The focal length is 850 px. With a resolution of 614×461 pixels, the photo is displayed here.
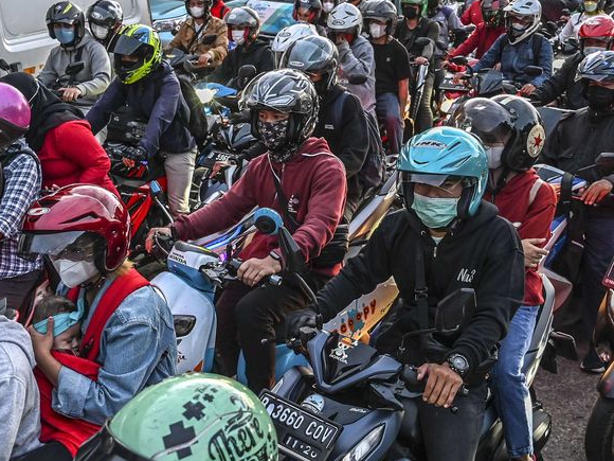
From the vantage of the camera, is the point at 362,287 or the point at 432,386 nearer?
the point at 432,386

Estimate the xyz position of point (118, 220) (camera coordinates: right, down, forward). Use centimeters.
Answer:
(-68, -3, 309)

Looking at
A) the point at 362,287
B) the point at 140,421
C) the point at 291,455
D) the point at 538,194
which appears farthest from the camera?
the point at 538,194

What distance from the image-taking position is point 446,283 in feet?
11.8

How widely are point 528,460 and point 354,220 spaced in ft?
6.80

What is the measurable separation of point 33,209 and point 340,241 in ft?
6.94

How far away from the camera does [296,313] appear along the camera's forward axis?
345 cm

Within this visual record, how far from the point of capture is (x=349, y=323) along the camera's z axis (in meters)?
4.77

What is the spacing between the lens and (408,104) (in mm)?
9695

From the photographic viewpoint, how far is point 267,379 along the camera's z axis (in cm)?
445

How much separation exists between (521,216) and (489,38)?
6536 mm

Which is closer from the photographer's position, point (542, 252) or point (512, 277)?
point (512, 277)

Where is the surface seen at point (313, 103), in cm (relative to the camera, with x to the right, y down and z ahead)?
(4, -67, 452)

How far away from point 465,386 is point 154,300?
1316 mm

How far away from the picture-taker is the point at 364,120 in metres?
5.56

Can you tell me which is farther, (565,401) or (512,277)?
(565,401)

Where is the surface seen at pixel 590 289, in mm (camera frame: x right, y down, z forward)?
(1955, 410, 5843)

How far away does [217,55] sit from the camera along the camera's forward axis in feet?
32.1

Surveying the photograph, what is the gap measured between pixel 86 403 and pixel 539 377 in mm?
3807

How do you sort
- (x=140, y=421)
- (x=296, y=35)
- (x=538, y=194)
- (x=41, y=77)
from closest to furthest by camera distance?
(x=140, y=421)
(x=538, y=194)
(x=296, y=35)
(x=41, y=77)

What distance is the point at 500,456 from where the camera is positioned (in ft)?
13.0

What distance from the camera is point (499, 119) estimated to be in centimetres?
502

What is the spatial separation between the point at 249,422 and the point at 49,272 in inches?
70.9
